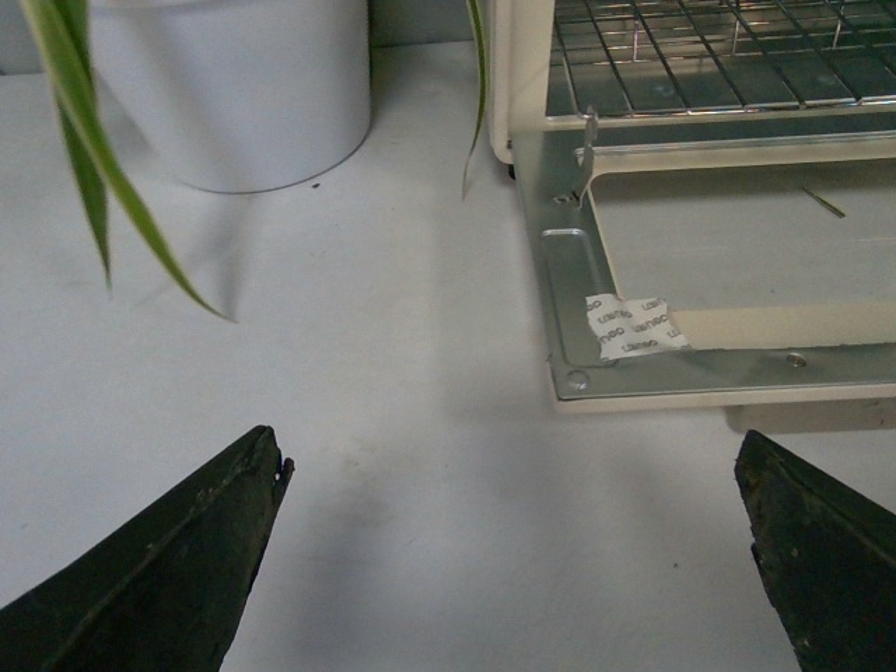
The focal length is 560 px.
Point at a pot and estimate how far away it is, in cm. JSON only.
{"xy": [237, 84], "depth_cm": 27.3}
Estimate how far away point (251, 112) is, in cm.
28.9
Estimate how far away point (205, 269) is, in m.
0.294
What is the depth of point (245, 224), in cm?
31.8
